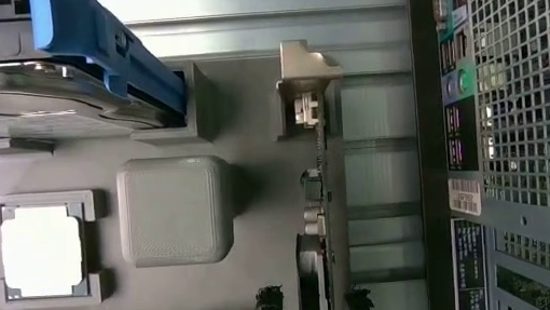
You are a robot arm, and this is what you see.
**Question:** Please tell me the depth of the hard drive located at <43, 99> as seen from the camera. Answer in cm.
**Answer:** About 12.4cm

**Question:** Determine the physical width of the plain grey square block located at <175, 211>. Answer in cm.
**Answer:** About 2.9cm

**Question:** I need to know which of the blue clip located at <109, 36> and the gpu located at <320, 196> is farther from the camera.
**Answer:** The gpu

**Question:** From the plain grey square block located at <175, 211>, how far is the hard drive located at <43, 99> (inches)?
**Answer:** About 2.2in

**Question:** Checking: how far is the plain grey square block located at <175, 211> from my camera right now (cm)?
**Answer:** About 10.9cm

